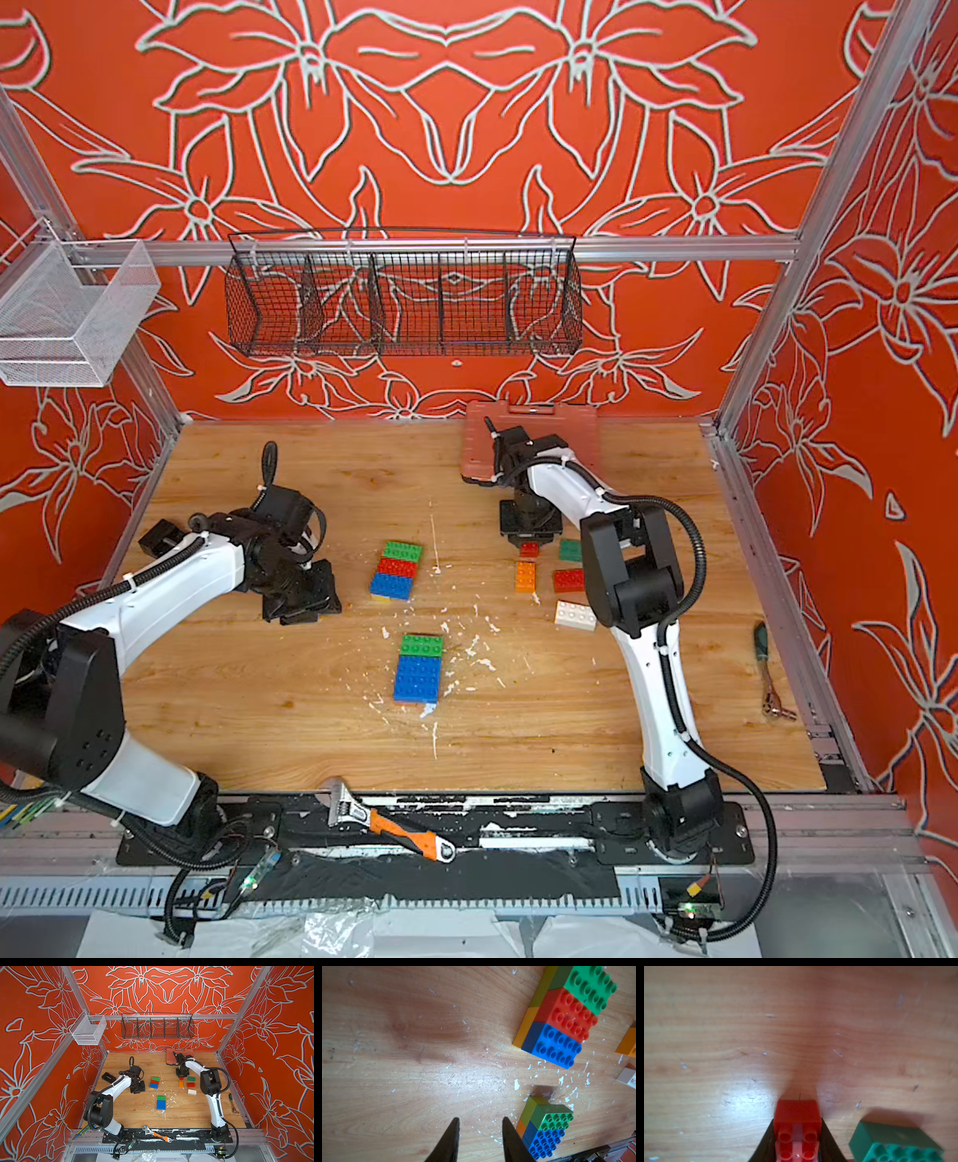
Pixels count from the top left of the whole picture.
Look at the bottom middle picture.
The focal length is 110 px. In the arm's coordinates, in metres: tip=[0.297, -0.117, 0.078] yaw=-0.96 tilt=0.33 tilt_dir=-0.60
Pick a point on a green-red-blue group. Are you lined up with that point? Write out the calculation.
Green-red-blue group: pixel (566, 1018)
Spot straight below the gripper: (466, 1084)
Gap right in the picture ≈ 0.102 m
Gap up in the picture ≈ 0.079 m
Picture right, in the arm's axes = (cos(yaw), sin(yaw)) = (cos(-0.96), sin(-0.96)) = (0.574, -0.819)
Picture up, in the arm's axes = (-sin(yaw), cos(yaw)) = (0.819, 0.574)
Move = gap right · picture right + gap up · picture up = 0.102 · (0.574, -0.819) + 0.079 · (0.819, 0.574) = (0.123, -0.038) m
Goal = tip + move = (0.297, -0.117) + (0.123, -0.038) = (0.420, -0.155) m
Distance to move = √(0.123² + (-0.038)²) = 0.129 m
Lined up (within 0.02 m)? 0.129 ≥ 0.02, so no
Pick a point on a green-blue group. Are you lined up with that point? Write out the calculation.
Green-blue group: pixel (547, 1129)
Spot straight below the gripper: (466, 1084)
Gap right in the picture ≈ 0.114 m
Gap up in the picture ≈ -0.071 m
Picture right, in the arm's axes = (cos(yaw), sin(yaw)) = (cos(-0.96), sin(-0.96)) = (0.574, -0.819)
Picture up, in the arm's axes = (-sin(yaw), cos(yaw)) = (0.819, 0.574)
Move = gap right · picture right + gap up · picture up = 0.114 · (0.574, -0.819) + (-0.071) · (0.819, 0.574) = (0.007, -0.134) m
Goal = tip + move = (0.297, -0.117) + (0.007, -0.134) = (0.304, -0.251) m
Distance to move = √(0.007² + (-0.134)²) = 0.134 m
Lined up (within 0.02 m)? 0.134 ≥ 0.02, so no
